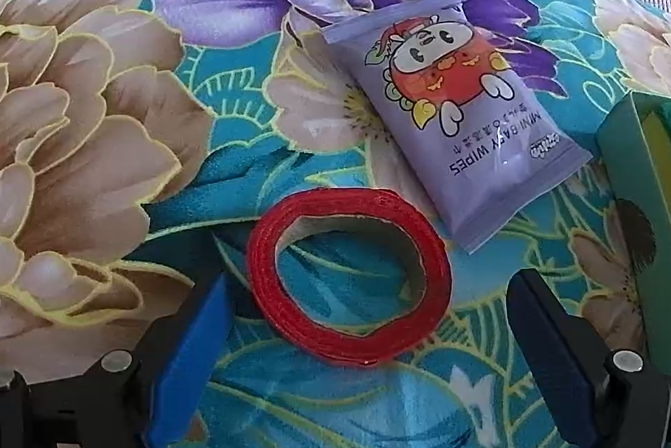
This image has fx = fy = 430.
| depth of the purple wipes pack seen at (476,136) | 14cm. |
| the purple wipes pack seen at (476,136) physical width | 5cm. |
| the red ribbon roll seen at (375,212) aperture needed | 6cm. |
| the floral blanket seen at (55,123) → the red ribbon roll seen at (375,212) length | 13cm. |
